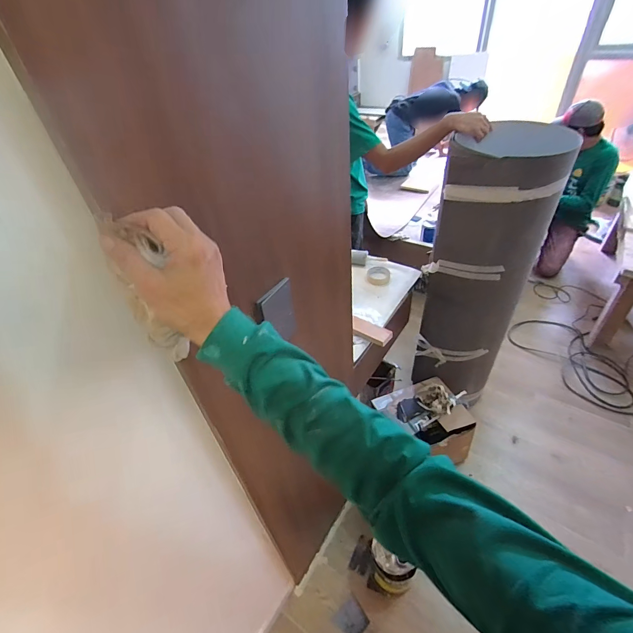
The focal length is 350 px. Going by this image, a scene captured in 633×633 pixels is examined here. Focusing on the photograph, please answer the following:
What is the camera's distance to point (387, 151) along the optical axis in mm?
1277

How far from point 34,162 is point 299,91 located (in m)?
0.333

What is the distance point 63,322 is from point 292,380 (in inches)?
9.13

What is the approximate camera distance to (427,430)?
1394 mm

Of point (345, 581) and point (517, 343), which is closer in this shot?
point (345, 581)

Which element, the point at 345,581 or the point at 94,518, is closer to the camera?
the point at 94,518

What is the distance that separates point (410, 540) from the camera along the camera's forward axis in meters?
0.296

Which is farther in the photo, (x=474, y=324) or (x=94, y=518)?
(x=474, y=324)

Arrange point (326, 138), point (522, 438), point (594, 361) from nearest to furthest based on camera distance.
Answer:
point (326, 138) → point (522, 438) → point (594, 361)

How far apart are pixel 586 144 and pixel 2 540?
2728mm

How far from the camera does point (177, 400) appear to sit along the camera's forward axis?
1.604 ft

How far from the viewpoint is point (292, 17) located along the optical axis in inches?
16.69

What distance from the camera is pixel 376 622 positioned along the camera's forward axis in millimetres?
1174

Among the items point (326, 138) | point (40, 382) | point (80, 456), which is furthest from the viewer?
point (326, 138)

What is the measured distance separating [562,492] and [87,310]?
5.823 ft

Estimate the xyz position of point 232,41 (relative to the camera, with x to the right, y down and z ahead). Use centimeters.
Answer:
(-8.8, -28.8, 36.8)

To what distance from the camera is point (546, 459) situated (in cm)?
148.8

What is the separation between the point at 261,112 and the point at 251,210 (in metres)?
0.119

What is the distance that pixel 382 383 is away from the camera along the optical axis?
1607 millimetres

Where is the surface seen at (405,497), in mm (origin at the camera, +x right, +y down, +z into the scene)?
(76, 154, 299)

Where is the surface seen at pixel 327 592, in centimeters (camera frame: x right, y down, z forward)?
(3.7, 98.0, 124.6)

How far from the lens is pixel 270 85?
43.2 cm

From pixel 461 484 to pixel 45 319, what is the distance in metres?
0.404
